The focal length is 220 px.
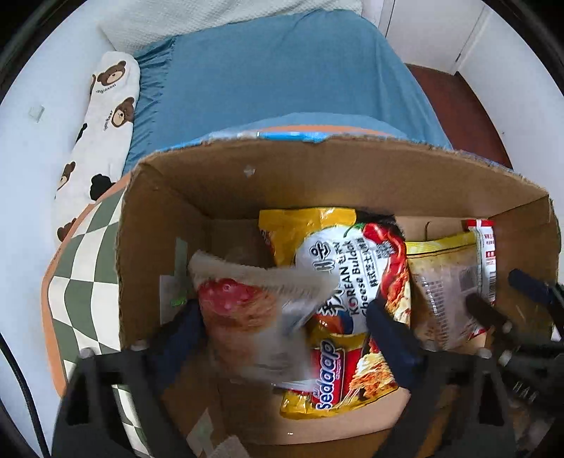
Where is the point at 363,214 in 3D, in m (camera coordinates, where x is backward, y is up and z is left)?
(-0.158, 0.018, -0.063)

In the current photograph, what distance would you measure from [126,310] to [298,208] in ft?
0.407

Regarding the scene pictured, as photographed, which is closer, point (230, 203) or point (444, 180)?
point (444, 180)

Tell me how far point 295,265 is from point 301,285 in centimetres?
2.8

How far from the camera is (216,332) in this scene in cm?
11.6

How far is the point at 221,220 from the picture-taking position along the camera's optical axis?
0.177 meters

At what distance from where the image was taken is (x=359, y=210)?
0.509ft

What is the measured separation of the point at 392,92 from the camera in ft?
1.777

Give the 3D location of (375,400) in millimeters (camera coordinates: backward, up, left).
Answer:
(-129, -134, -78)

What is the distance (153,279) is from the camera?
0.325ft

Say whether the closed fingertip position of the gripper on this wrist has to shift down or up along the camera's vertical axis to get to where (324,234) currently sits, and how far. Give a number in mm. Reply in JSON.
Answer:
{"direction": "up", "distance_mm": 37}

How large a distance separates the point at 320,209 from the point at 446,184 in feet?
0.294

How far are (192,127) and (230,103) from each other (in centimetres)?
14.9

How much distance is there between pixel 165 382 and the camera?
0.061 meters

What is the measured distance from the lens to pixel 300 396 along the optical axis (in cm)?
12.9

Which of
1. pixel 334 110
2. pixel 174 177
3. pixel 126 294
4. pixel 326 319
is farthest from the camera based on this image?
pixel 334 110

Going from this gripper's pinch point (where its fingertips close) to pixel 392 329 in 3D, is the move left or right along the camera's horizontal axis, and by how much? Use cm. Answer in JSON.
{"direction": "right", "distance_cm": 4.9}

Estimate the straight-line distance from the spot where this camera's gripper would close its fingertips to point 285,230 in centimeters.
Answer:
4.3

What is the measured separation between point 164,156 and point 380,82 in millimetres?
791

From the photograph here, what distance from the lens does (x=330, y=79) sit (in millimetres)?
583

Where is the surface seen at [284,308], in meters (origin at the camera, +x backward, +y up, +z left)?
(-0.116, -0.040, -0.002)

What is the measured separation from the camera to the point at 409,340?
0.071m

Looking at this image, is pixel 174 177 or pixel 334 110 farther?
pixel 334 110

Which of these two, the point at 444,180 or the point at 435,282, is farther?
the point at 435,282

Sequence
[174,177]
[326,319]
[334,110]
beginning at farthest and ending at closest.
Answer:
1. [334,110]
2. [326,319]
3. [174,177]

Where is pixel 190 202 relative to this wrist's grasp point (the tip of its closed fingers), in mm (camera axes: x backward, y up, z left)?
(-4, 58, 60)

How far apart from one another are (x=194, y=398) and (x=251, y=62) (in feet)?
3.108
